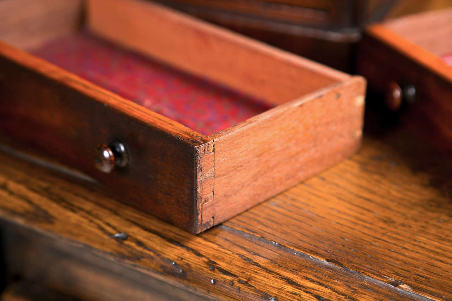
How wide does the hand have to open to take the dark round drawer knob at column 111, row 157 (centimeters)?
1.4 centimeters

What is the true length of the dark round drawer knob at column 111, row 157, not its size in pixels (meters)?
0.020 meters

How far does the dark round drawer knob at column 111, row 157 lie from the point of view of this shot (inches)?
20.4 inches

